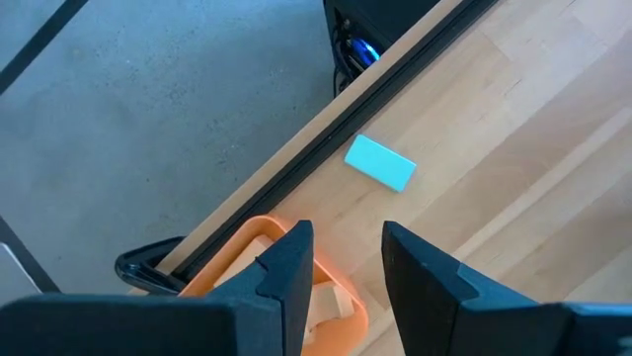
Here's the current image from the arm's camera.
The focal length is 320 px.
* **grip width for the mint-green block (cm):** 3
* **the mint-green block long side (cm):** 6
